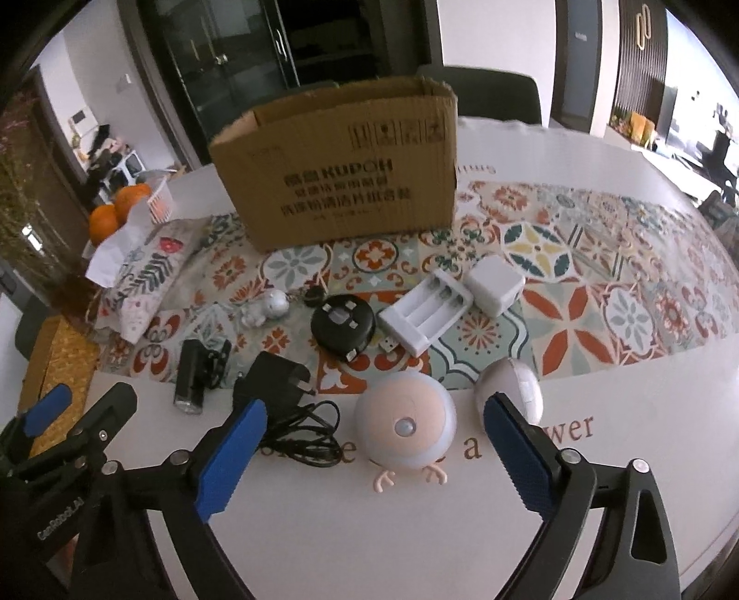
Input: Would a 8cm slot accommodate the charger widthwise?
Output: yes
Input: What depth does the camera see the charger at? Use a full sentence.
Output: Along the camera's viewing axis, the charger is 23.9cm out.
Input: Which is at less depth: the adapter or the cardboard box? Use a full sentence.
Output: Of the adapter and the cardboard box, the lower depth value goes to the adapter.
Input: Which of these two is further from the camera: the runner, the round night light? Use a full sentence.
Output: Seen from the camera, of the runner and the round night light the further one is the runner.
